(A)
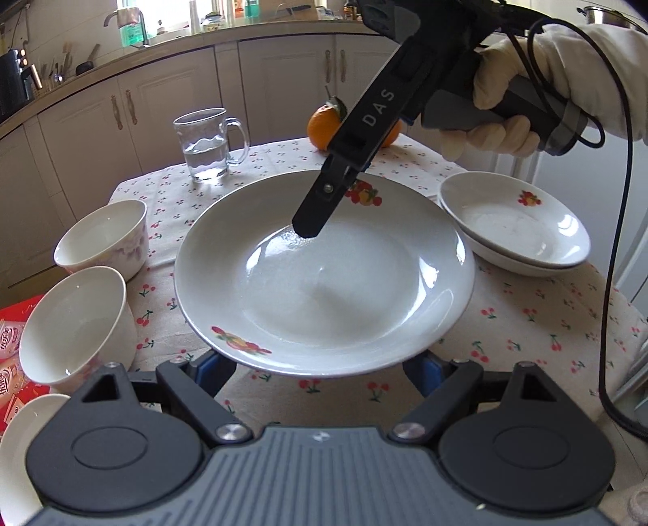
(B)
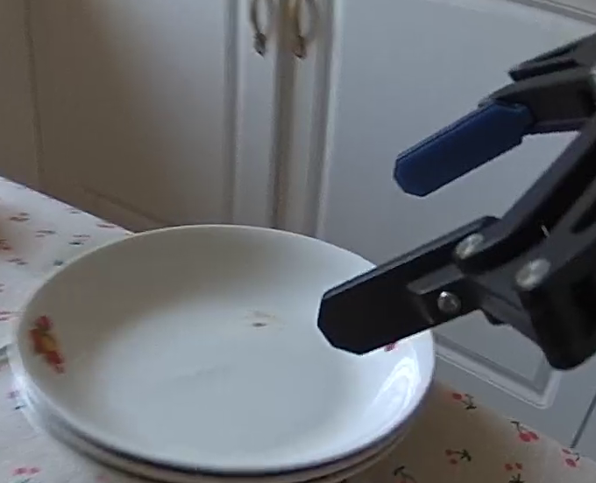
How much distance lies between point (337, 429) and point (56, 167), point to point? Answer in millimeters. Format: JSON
{"answer_mm": 1243}
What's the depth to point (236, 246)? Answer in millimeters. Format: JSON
{"answer_mm": 350}
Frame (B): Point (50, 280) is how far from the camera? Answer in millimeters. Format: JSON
{"answer_mm": 290}
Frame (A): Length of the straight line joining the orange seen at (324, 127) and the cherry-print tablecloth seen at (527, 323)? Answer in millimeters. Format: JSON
{"answer_mm": 385}
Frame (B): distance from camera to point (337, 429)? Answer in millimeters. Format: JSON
{"answer_mm": 270}
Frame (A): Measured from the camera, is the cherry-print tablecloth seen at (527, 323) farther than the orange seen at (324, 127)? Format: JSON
{"answer": false}
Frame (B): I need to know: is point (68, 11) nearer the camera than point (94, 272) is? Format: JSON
{"answer": false}
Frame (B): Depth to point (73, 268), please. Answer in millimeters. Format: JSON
{"answer_mm": 304}
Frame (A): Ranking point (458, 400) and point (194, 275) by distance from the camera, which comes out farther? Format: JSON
{"answer": "point (194, 275)"}
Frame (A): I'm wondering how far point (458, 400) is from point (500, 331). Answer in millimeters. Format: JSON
{"answer_mm": 164}
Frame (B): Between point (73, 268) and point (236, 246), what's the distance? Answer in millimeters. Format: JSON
{"answer_mm": 89}
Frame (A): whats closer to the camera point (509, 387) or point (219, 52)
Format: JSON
{"answer": "point (509, 387)"}
